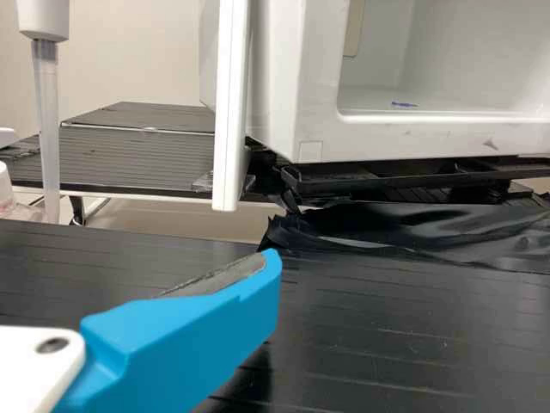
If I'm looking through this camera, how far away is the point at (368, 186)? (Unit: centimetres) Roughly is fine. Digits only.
32
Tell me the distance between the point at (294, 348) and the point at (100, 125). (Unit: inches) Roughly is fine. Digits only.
20
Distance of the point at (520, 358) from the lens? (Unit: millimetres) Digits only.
183
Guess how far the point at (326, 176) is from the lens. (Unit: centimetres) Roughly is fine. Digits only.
31
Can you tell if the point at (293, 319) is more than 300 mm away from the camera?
no
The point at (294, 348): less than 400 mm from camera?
yes
